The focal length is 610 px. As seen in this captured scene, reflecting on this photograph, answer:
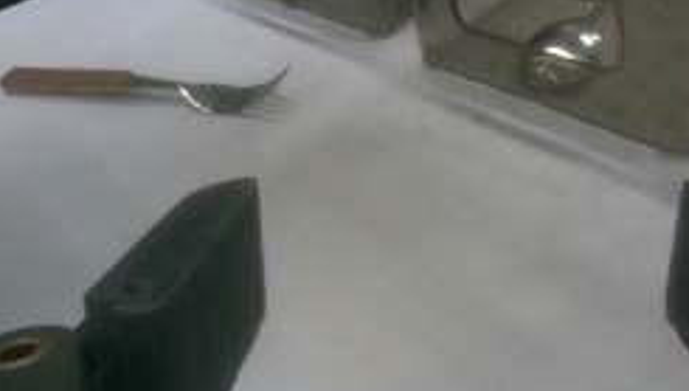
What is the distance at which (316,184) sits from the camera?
27.7 centimetres

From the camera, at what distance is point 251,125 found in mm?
319

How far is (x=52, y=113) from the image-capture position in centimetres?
37.2

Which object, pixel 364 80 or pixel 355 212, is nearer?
pixel 355 212

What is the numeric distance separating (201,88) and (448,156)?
15.9 centimetres

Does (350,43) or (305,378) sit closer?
(305,378)

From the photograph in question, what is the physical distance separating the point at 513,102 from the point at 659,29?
0.087 m

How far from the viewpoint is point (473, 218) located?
24.0 cm

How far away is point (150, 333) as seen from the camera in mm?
68

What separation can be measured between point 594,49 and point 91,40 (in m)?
0.331

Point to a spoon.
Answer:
(575, 46)

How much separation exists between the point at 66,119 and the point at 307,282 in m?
0.206

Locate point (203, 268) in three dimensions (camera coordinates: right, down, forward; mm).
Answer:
(-17, 9, 77)

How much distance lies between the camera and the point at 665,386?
17.6cm

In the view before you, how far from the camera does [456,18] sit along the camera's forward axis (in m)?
0.280

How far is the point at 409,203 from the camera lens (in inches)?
10.03

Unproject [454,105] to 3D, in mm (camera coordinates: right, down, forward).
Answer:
(54, -44, 294)

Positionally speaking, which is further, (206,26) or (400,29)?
(206,26)
